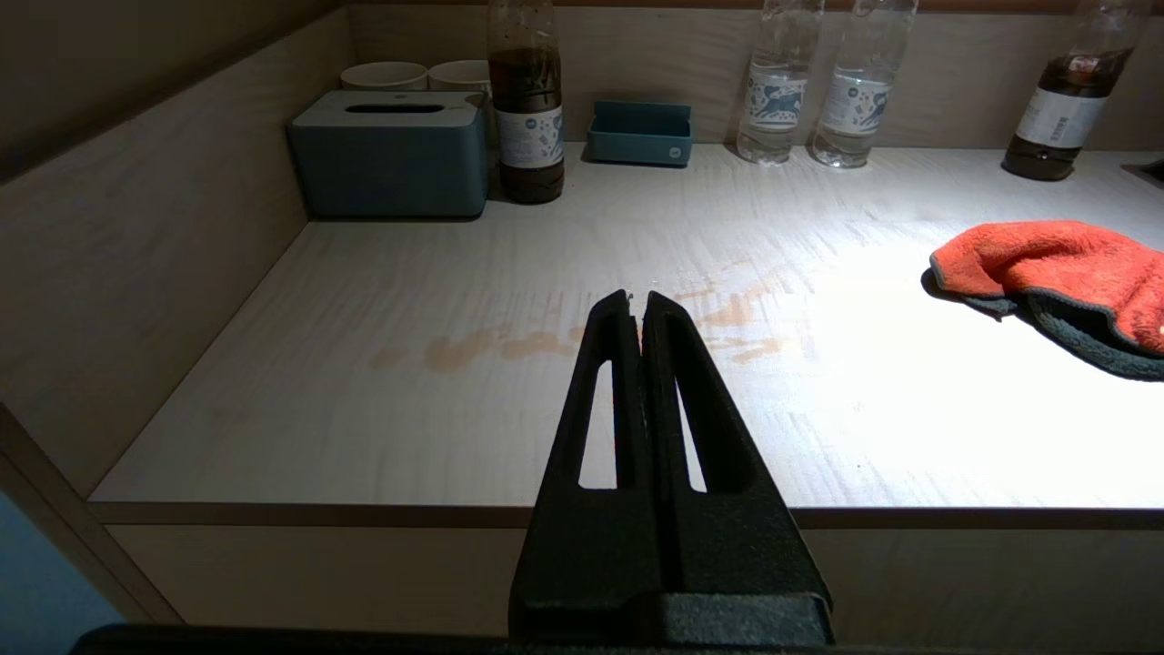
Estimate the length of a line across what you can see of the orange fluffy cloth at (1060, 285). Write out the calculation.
Actual size ≈ 8.8 cm
Opposite edges: (1041, 330), (1088, 225)
Size in the image = √((1088 - 1041)² + (330 - 225)²) = 115 px
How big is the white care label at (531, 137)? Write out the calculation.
Actual size ≈ 5.9 cm
Opposite edges: (499, 140), (563, 136)
Size in the image = √((563 - 499)² + (140 - 136)²) = 64 px
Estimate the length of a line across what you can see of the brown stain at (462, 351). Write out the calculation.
Actual size ≈ 4.6 cm
Opposite edges: (423, 358), (491, 346)
Size in the image = √((491 - 423)² + (358 - 346)²) = 69 px
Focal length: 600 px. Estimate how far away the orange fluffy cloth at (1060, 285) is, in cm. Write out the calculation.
Distance = focal length × actual size / size in the image = 600 × 8.8 / 115 = 45.9 cm
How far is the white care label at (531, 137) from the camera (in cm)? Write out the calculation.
Distance = focal length × actual size / size in the image = 600 × 5.9 / 64 = 55.3 cm
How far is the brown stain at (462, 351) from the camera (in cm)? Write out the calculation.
Distance = focal length × actual size / size in the image = 600 × 4.6 / 69 = 40.0 cm
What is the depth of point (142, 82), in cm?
36.4
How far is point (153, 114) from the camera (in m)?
0.351
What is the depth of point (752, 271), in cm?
49.6
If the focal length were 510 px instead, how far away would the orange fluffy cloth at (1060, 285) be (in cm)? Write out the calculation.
Distance = focal length × actual size / size in the image = 510 × 8.8 / 115 = 39.0 cm
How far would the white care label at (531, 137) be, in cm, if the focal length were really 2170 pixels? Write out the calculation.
Distance = focal length × actual size / size in the image = 2170 × 5.9 / 64 = 200.0 cm
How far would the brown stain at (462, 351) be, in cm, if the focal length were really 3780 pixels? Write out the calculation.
Distance = focal length × actual size / size in the image = 3780 × 4.6 / 69 = 252.0 cm
